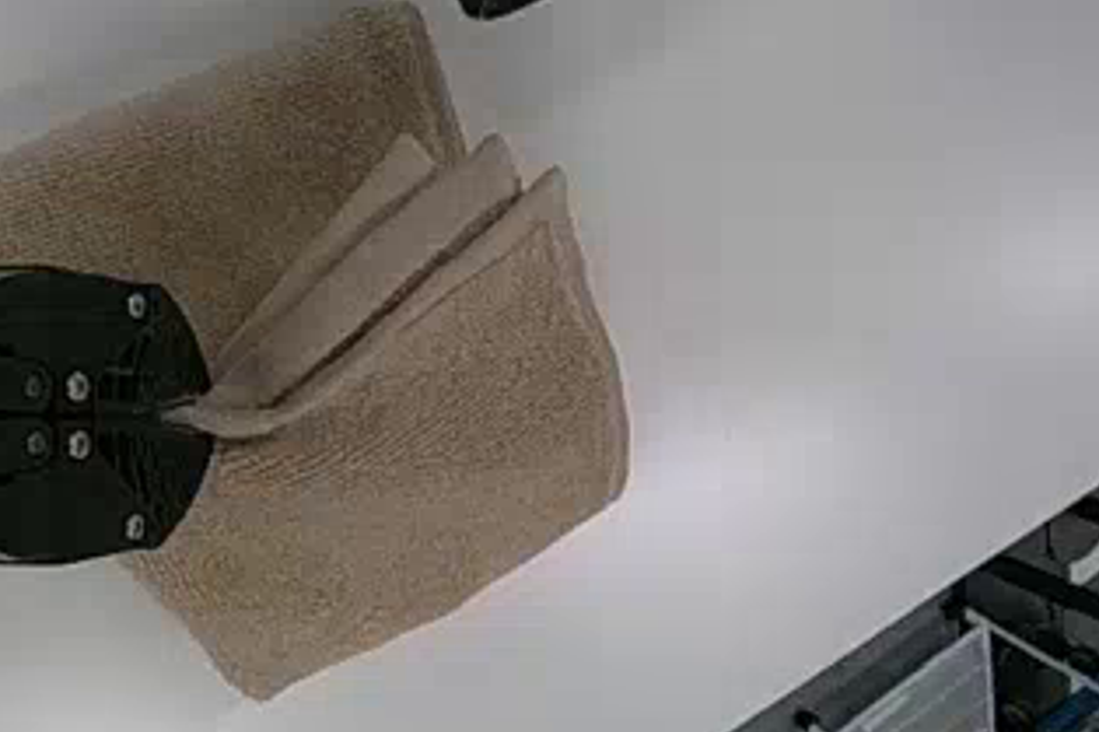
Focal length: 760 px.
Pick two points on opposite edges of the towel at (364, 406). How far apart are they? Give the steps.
Actual size ≈ 22.7 cm
Opposite edges: (189, 77), (465, 596)
Size in pixels = sqrt((465 - 189)^2 + (596 - 77)^2) = 588 px
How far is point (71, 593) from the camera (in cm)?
29.1
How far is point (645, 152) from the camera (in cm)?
33.8
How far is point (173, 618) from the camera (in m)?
0.310
